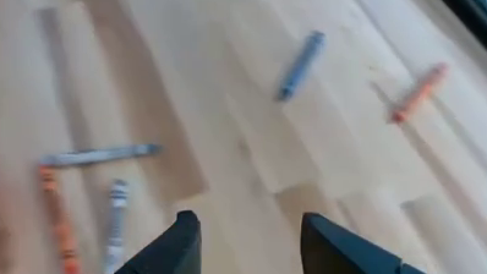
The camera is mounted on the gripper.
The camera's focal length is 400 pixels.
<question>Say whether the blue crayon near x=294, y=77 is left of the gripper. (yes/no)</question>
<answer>no</answer>
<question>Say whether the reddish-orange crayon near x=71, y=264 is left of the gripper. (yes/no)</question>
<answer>yes</answer>
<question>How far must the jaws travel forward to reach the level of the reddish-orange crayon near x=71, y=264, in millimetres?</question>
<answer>125 mm</answer>
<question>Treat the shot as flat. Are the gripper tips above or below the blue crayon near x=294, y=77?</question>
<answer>below</answer>
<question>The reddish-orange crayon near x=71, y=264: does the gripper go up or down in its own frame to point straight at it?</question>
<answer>down</answer>
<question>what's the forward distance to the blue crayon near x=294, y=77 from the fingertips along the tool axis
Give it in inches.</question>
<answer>10.5 in</answer>
